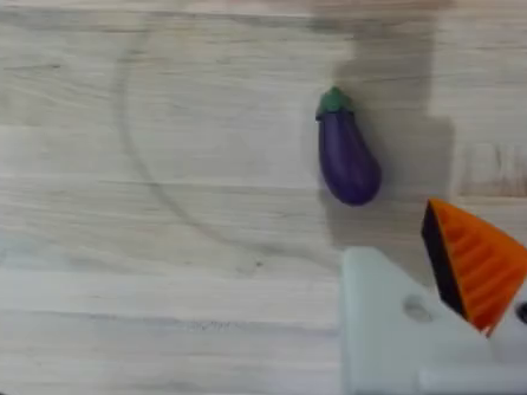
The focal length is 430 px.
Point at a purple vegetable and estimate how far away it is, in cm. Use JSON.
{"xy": [350, 166], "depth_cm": 33.1}
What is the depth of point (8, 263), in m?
0.402
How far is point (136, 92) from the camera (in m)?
0.363
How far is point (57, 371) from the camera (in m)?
0.426
